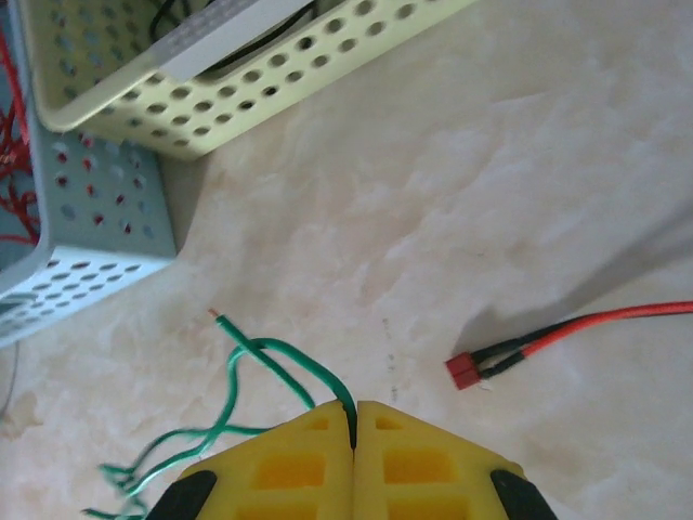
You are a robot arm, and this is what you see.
(1) Is the separation between the surface at (x=495, y=139) and the camera under 98 mm?
Solution: No
(2) Is the separation between the surface at (x=148, y=165) and the camera under 130 mm?
Solution: No
(3) Is the separation between the surface at (x=12, y=230) and the camera under 520 mm?
Solution: Yes
